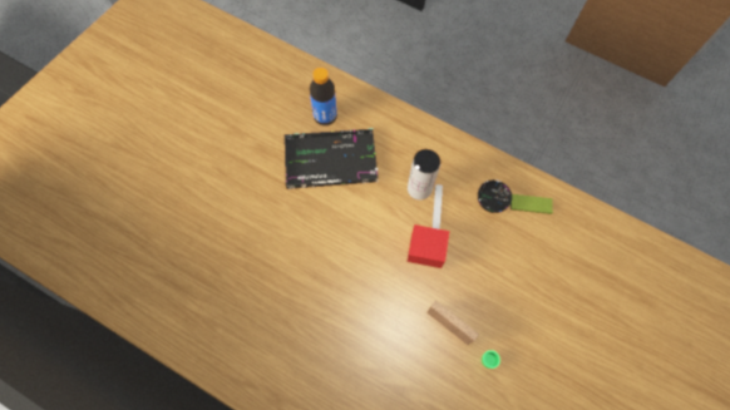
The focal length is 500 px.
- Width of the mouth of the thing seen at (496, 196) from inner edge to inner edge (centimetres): 7
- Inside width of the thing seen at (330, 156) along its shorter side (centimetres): 11
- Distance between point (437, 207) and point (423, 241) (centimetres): 11
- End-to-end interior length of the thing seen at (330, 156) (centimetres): 18
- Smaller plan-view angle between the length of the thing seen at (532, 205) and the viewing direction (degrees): 85
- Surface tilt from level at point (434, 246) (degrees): 0
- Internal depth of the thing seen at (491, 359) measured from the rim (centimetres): 2
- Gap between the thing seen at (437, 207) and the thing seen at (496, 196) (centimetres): 7
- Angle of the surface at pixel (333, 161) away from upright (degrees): 90
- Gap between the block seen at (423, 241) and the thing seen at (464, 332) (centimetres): 8
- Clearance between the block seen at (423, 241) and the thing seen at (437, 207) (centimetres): 1
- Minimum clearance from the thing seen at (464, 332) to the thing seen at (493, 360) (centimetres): 3
